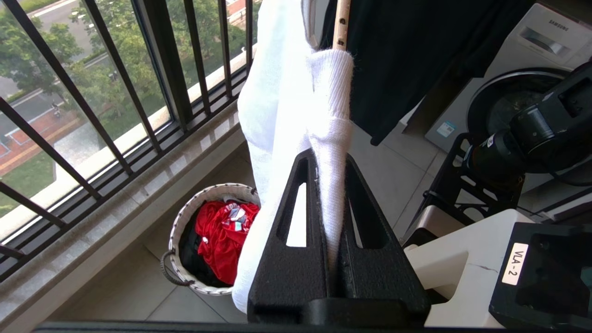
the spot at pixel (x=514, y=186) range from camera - 515 millimetres
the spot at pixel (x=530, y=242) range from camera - 230 millimetres
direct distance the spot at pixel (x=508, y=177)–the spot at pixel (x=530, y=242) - 321 millimetres
